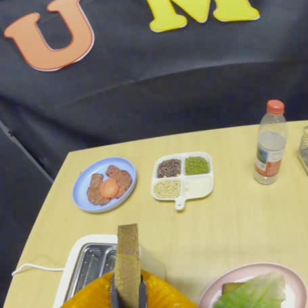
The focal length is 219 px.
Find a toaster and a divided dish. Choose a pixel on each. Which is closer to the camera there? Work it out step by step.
Toaster: pixel (93, 265), depth ≈ 32.1 cm
Divided dish: pixel (201, 185), depth ≈ 52.1 cm
Depths: 32.1 < 52.1
Closer to the camera: toaster
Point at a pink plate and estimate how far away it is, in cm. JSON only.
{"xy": [296, 298], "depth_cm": 25.2}
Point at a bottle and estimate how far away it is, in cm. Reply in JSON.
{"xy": [270, 145], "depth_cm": 37.9}
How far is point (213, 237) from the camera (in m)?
0.432
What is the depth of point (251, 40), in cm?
48.0
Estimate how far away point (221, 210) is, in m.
0.469
